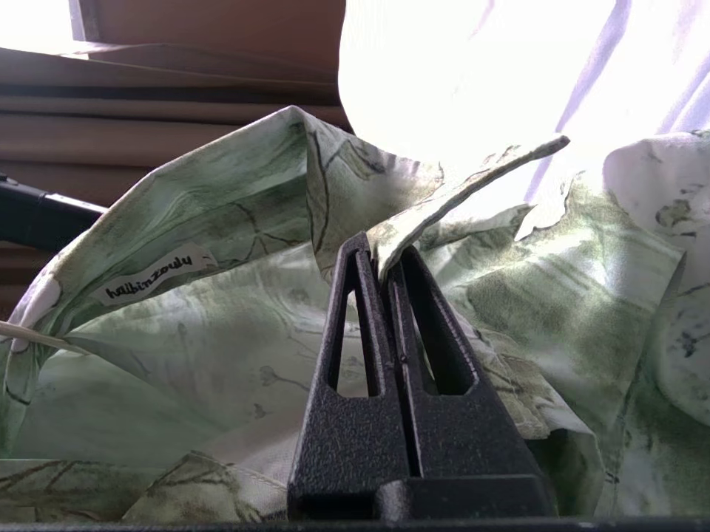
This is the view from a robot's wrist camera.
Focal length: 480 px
Operator: Which of these is closer to the viewer: the spot at pixel 683,113 or the spot at pixel 69,26?
Robot: spot at pixel 683,113
Operator: So how far away from us is the spot at pixel 324,74 in this picture? (Unit: m)
Robot: 1.38
Operator: How far is the spot at pixel 109,69 away from the spot at pixel 324,74? (Unit: m)
Robot: 0.57
